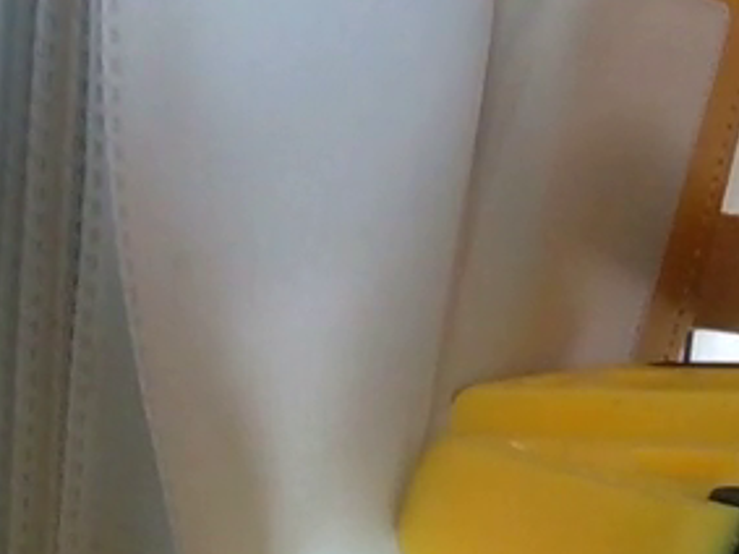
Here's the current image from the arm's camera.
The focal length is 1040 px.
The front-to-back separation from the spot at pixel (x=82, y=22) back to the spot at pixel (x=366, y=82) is 24 mm.
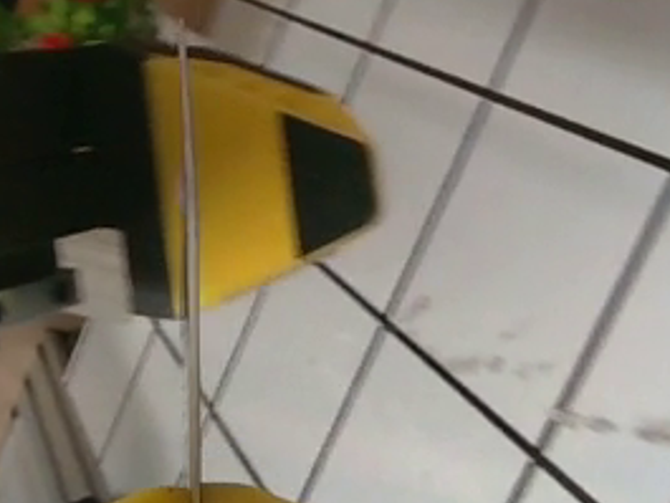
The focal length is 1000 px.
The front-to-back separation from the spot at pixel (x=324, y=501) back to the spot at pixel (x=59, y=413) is 274 mm.
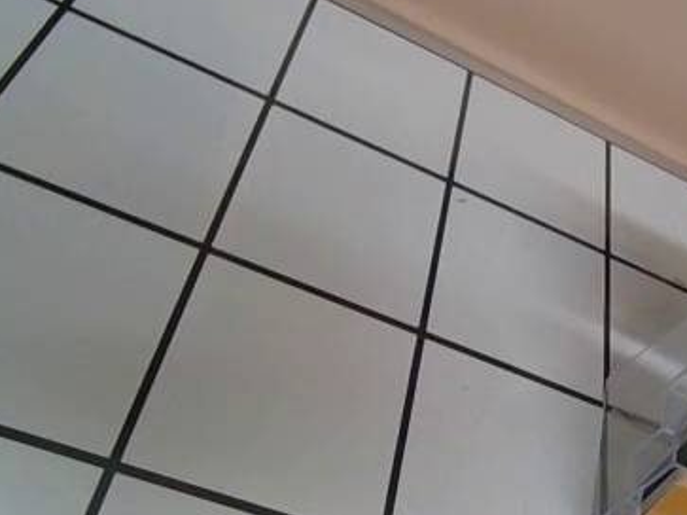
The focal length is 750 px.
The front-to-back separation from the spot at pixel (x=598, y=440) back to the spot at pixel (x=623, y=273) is 74 mm.
